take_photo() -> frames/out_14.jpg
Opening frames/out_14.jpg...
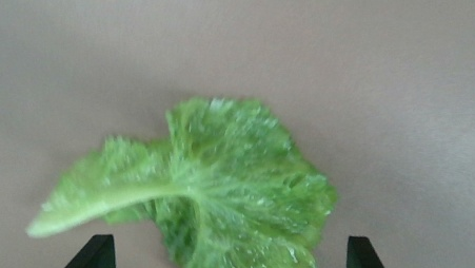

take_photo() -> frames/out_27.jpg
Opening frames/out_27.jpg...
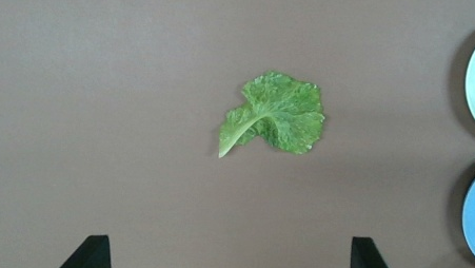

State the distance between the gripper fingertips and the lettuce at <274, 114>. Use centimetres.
44.5

